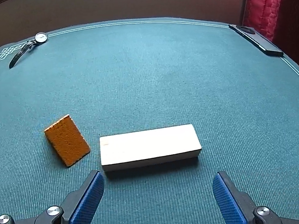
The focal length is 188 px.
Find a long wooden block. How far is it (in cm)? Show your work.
Pixel: (149, 148)
Opposite edges: (100, 155), (198, 140)
Apparent span = sqrt((198 - 100)^2 + (155 - 140)^2) = 99 px
Actual span ≈ 9.0 cm
Depth = focal length * actual span / apparent span = 188 * 9.0 / 99 = 17.1 cm
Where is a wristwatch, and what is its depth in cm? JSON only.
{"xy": [27, 48], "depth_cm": 30.0}
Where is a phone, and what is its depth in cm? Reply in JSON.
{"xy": [256, 40], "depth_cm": 39.1}
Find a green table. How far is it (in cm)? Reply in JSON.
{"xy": [156, 87], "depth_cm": 24.0}
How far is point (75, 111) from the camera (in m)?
0.206
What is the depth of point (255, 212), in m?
0.072
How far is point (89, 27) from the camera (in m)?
0.383
